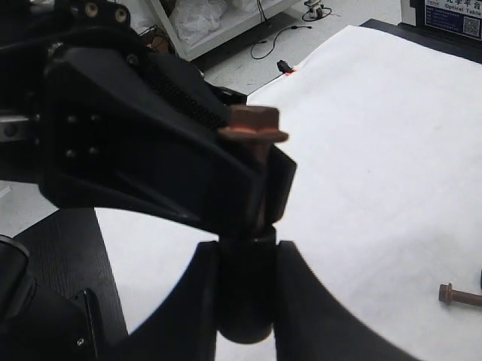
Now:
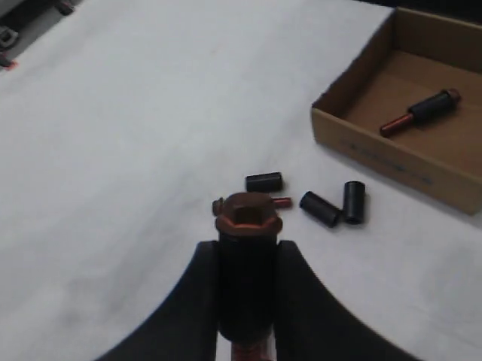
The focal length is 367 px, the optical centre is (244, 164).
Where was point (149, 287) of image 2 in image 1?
hidden
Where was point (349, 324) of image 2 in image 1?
on the gripper
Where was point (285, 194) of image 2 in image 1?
out of view
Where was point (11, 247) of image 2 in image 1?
hidden
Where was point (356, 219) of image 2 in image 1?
out of view
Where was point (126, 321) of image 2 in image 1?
out of view
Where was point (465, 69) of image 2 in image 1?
out of view
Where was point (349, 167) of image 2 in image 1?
out of view
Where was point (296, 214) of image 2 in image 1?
out of view
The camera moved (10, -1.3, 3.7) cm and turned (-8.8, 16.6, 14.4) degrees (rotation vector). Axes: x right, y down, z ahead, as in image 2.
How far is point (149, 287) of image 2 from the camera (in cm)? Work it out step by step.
Same point in image 1: hidden, so can't triangulate
Depth ≈ 31.2 cm
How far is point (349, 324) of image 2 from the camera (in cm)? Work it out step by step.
Same point in image 1: it moves with the camera, so can't triangulate
Depth ≈ 7.3 cm
